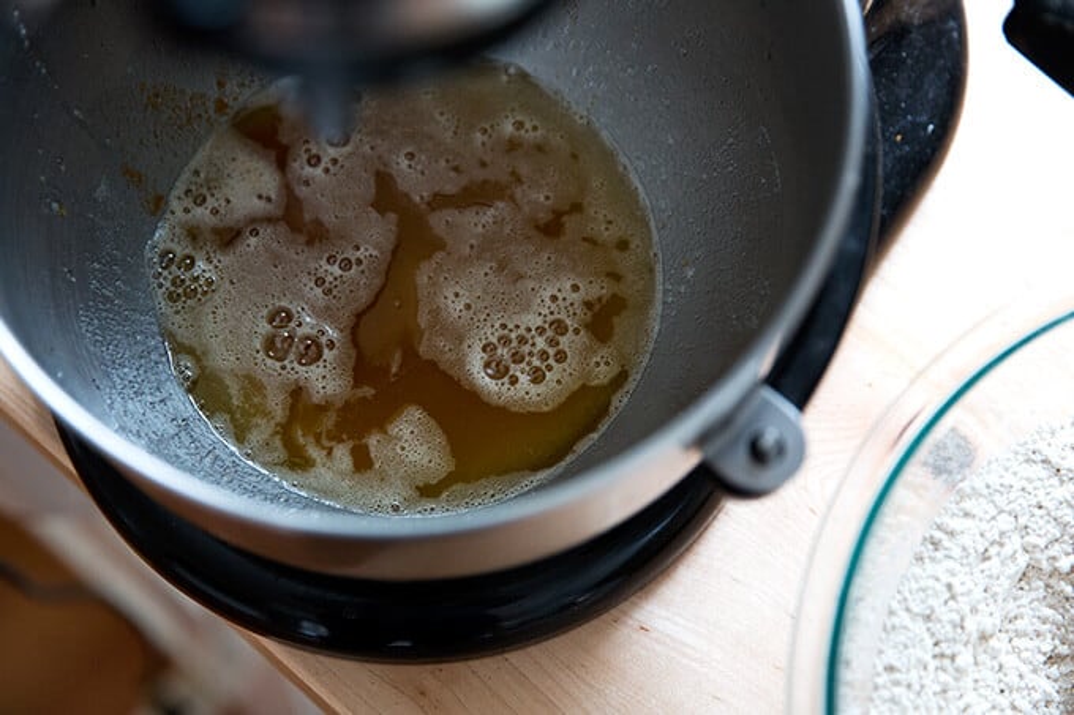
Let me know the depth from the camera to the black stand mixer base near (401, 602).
The black stand mixer base near (401, 602) sits 67.0 cm from the camera.
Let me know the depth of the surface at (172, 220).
The surface at (172, 220) sits 80.2 cm from the camera.
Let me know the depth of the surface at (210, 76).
The surface at (210, 76) sits 80.5 cm from the camera.
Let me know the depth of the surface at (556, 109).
The surface at (556, 109) sits 83.1 cm from the camera.
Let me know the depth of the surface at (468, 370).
The surface at (468, 370) sits 77.5 cm from the camera.
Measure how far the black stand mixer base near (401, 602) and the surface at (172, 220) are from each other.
The 3D distance between the black stand mixer base near (401, 602) and the surface at (172, 220) comes to 22.1 cm.
